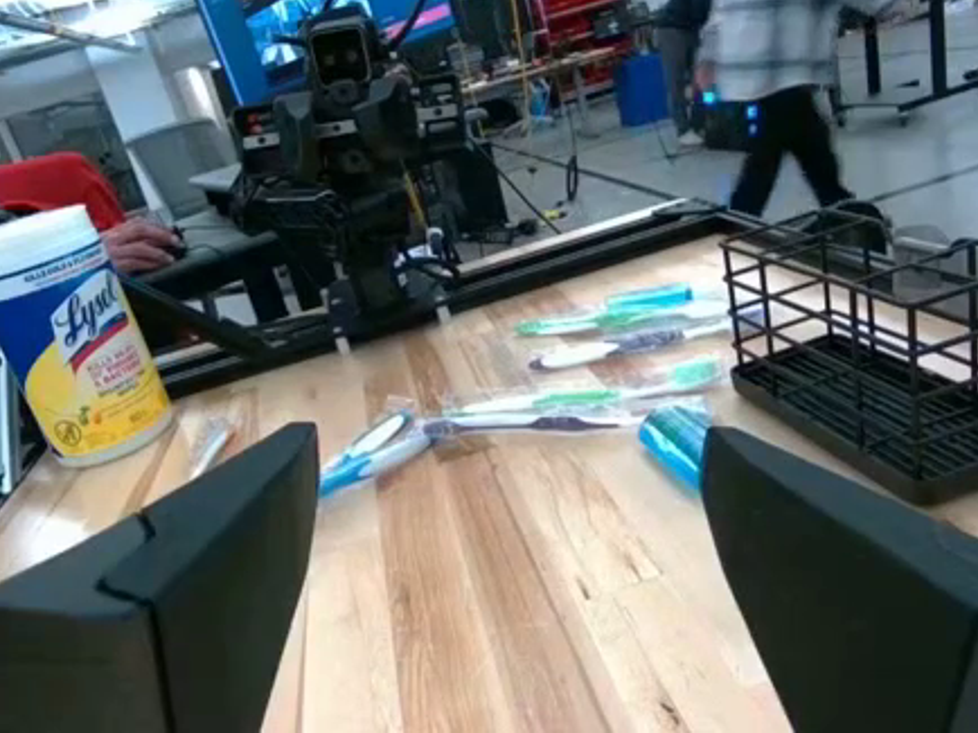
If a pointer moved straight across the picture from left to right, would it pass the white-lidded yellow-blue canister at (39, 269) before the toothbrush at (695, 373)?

yes

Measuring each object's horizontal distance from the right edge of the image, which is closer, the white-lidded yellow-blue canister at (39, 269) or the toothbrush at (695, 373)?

the toothbrush

